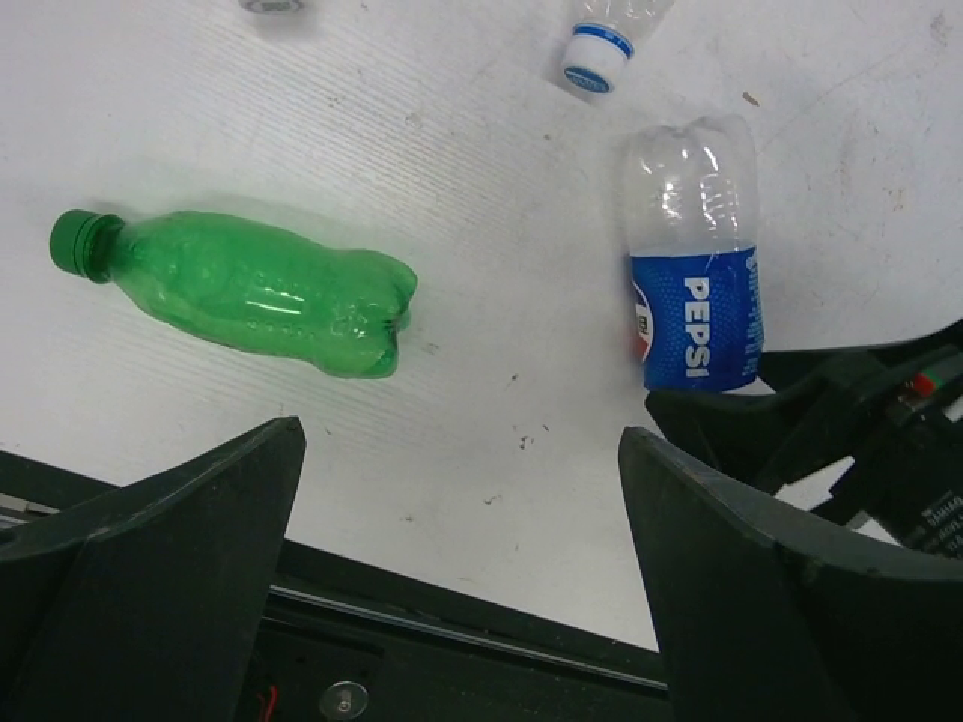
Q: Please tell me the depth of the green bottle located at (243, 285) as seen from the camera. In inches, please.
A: roughly 9.7 inches
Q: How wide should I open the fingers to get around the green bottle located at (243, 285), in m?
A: roughly 0.054 meters
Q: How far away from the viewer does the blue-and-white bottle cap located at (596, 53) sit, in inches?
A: roughly 10.8 inches
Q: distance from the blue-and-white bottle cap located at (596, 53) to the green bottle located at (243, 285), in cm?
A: roughly 19.3 centimeters
